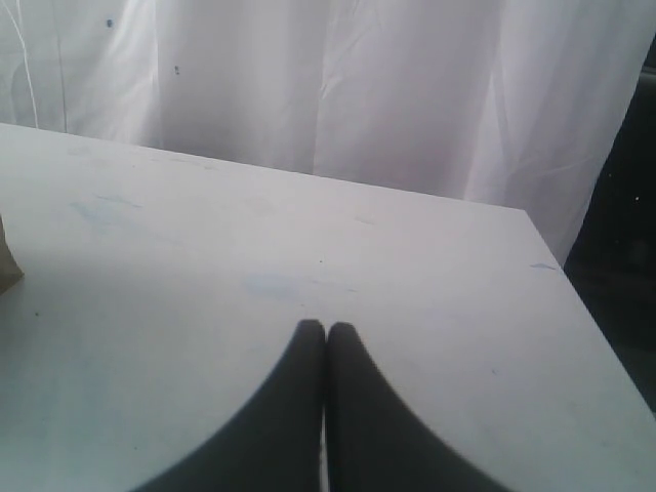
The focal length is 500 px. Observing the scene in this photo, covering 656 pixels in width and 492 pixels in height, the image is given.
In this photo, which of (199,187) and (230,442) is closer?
(230,442)

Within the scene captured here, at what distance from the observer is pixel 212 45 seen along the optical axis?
2.445 feet

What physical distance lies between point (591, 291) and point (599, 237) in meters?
0.201

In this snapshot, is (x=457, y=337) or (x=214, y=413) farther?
(x=457, y=337)

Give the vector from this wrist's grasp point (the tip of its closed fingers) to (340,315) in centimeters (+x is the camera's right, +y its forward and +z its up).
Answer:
(1.3, 33.0, -5.0)

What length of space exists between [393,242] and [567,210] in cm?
38.8

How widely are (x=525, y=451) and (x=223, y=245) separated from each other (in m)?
0.330

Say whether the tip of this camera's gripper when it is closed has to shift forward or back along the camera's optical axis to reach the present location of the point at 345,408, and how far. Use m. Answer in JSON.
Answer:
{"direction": "back", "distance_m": 0.040}

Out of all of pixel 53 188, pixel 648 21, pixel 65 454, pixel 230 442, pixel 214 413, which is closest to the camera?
pixel 230 442

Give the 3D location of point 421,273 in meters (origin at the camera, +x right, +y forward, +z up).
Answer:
(0.100, 0.531, -0.052)

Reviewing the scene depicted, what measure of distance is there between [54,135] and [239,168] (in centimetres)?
27.0

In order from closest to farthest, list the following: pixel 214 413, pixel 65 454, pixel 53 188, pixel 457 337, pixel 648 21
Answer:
pixel 65 454 < pixel 214 413 < pixel 457 337 < pixel 53 188 < pixel 648 21

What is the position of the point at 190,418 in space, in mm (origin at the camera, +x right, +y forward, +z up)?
(-90, 334, -128)

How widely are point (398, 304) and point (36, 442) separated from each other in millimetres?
300

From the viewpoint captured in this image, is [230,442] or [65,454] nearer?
[230,442]

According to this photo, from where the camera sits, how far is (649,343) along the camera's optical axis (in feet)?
5.242

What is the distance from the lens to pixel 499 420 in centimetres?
36.7

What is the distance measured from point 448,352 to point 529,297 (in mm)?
142

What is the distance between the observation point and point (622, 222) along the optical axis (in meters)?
1.828

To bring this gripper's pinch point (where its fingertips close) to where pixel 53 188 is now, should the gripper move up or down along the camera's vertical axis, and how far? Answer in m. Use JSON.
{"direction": "up", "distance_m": 0.073}

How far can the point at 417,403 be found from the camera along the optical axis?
371mm

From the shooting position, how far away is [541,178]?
79.0 centimetres

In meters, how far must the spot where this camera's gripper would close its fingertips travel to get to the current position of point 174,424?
0.250

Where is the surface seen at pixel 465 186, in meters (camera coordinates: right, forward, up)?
(0.224, 0.814, 0.061)

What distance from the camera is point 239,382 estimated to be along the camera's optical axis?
1.203ft

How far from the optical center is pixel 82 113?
2.743 feet

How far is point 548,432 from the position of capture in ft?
1.192
